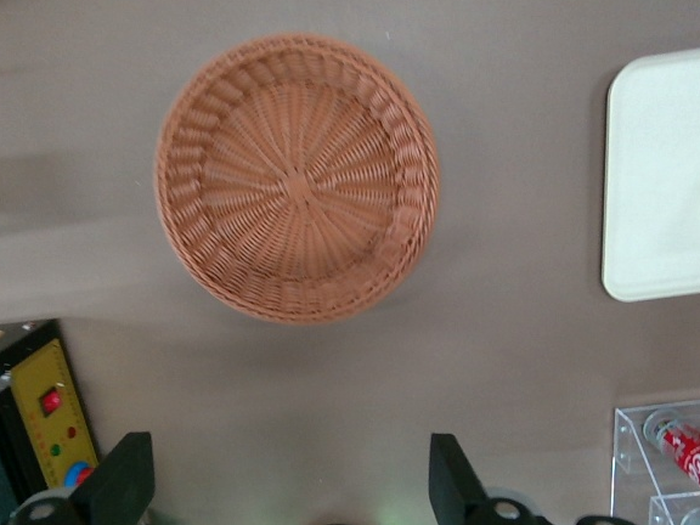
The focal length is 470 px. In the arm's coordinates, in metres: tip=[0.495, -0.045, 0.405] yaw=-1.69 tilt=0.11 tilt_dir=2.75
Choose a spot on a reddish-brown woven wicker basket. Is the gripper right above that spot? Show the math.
Reddish-brown woven wicker basket: pixel (298, 161)
Spot straight below the gripper: (327, 242)
Gap right in the image ≈ -0.031 m
Gap up in the image ≈ 0.091 m
Image right, in the arm's axes = (cos(yaw), sin(yaw)) = (cos(-1.69), sin(-1.69)) = (-0.119, -0.993)
Image up, in the arm's axes = (-sin(yaw), cos(yaw)) = (0.993, -0.119)
Move = gap right × image right + gap up × image up = -0.031 × (-0.119, -0.993) + 0.091 × (0.993, -0.119) = (0.094, 0.020) m
New position = tip + move = (0.495, -0.045) + (0.094, 0.020) = (0.589, -0.025) m
Distance to move = √(0.094² + 0.020²) = 0.096 m
Lined up (within 0.02 m)? 0.096 ≥ 0.02, so no
